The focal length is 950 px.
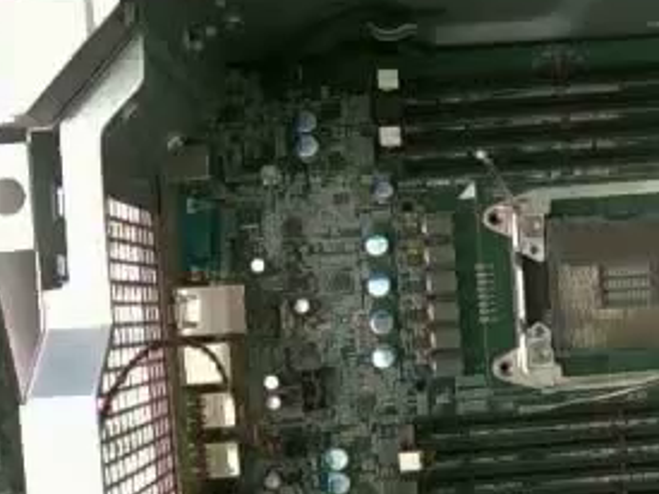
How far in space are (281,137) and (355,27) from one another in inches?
2.05

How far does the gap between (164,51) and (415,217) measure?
0.440ft

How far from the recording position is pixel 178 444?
325 mm

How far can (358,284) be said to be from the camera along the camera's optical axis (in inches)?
13.98

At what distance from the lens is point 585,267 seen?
1.132ft

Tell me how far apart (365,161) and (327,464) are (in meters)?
0.114

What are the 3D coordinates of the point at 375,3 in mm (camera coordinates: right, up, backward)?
(15, 79, -314)

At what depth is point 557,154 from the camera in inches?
13.77

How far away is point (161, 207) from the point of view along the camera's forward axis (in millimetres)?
335

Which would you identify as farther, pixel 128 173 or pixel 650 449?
pixel 650 449

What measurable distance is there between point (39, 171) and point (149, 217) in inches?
3.66

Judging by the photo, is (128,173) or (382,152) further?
(382,152)

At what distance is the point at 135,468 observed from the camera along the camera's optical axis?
11.05 inches

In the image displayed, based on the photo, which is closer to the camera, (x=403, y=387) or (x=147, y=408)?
(x=147, y=408)

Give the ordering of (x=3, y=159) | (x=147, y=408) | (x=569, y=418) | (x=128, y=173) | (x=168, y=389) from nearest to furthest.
(x=3, y=159) < (x=128, y=173) < (x=147, y=408) < (x=168, y=389) < (x=569, y=418)

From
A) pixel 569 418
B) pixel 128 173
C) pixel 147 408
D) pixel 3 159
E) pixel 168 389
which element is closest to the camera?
pixel 3 159

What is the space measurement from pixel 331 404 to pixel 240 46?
0.434 feet

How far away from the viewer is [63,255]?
0.752 feet

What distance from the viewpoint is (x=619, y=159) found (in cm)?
34.7

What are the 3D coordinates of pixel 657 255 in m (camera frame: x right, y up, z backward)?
(0.122, -0.003, -0.343)

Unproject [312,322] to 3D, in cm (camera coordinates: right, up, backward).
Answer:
(-0.6, -2.9, -35.6)

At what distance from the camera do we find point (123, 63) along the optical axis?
0.229 metres
